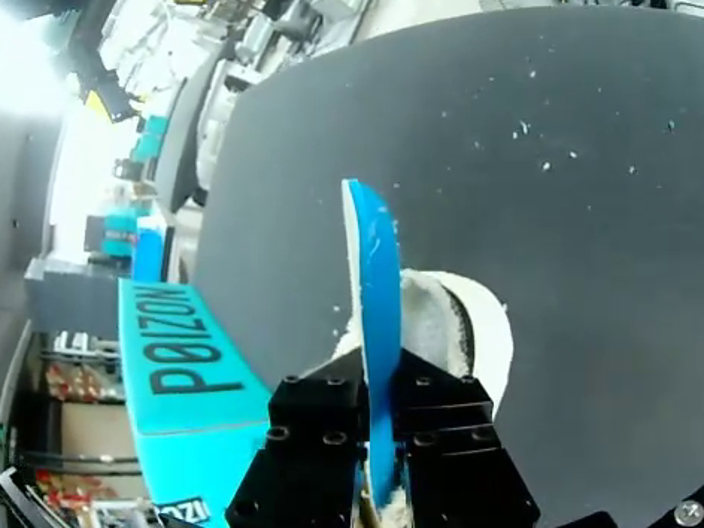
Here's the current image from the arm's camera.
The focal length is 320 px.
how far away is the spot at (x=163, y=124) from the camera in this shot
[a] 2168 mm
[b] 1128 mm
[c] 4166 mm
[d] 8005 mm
a
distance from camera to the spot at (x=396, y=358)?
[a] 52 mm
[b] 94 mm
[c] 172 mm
b
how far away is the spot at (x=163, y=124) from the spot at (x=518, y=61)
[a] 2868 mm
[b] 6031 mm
a
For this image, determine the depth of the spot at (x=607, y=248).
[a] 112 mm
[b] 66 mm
a
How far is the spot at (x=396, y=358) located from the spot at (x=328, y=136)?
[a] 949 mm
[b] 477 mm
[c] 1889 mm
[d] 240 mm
d
